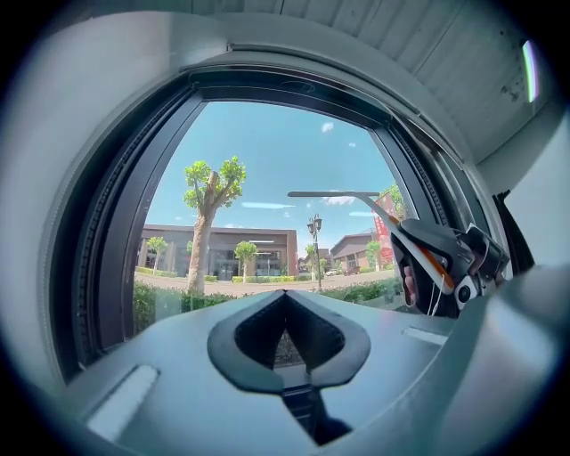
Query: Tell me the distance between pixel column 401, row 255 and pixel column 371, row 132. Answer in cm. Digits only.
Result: 62.2
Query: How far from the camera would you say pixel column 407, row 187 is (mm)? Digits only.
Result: 363
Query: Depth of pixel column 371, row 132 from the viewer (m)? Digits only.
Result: 0.480
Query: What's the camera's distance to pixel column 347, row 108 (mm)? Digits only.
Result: 372
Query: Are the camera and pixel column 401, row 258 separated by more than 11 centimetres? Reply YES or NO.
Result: YES
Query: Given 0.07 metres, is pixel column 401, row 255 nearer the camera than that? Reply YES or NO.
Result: NO
